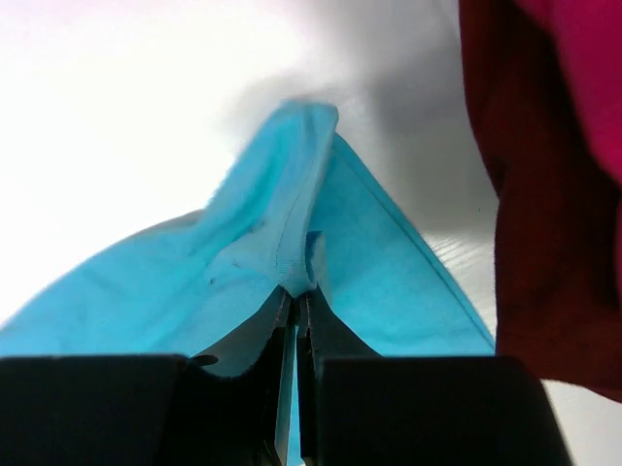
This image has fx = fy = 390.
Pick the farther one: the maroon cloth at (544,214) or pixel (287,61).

Pixel (287,61).

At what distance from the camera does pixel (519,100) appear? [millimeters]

About 94mm.

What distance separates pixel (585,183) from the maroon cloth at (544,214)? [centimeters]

About 1.3cm.

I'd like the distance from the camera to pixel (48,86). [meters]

About 0.213m.

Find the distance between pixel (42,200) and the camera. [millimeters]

About 231mm.

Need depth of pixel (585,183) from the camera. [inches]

About 3.7in.

